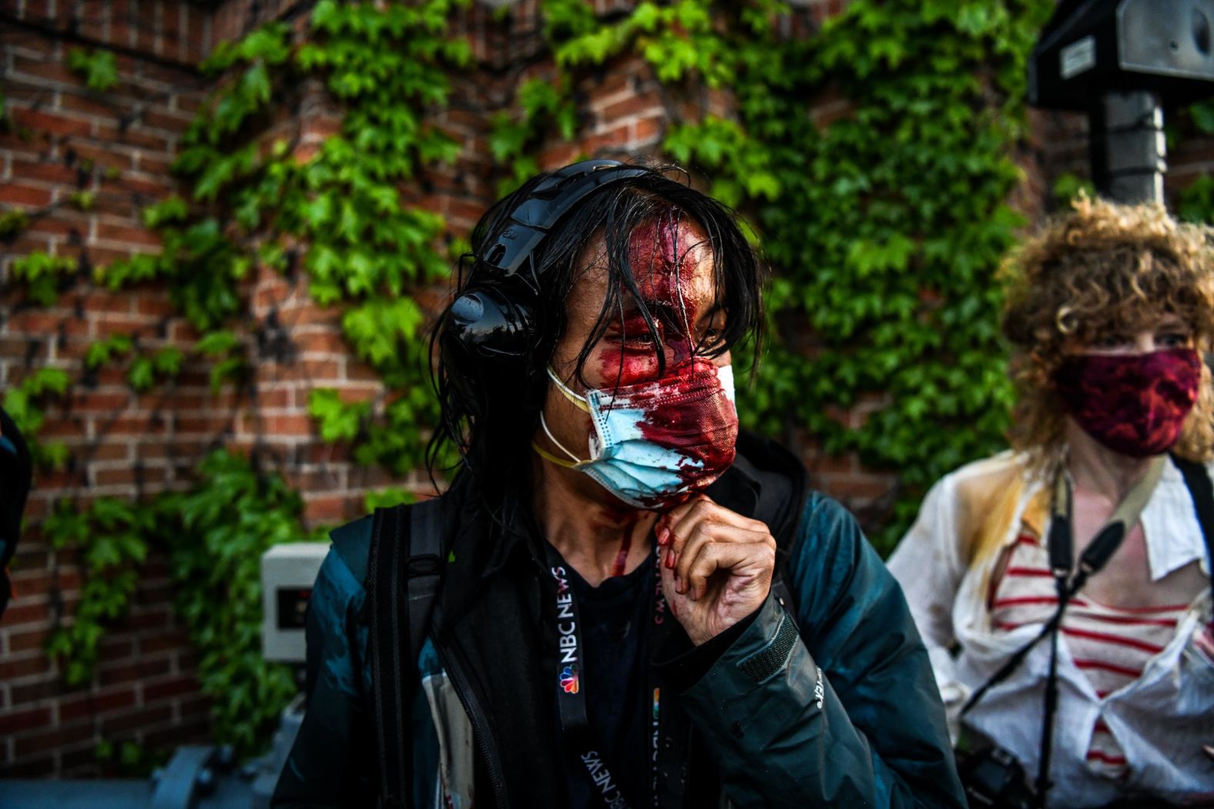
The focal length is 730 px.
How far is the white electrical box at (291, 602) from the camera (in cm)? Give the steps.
Opposite edges: (297, 542), (272, 661)
True size ~ 35.7 cm
Apparent size = sqrt((297 - 272)**2 + (661 - 542)**2) = 122 px
Depth = focal length * true size / apparent size = 730 * 35.7 / 122 = 213.6 cm
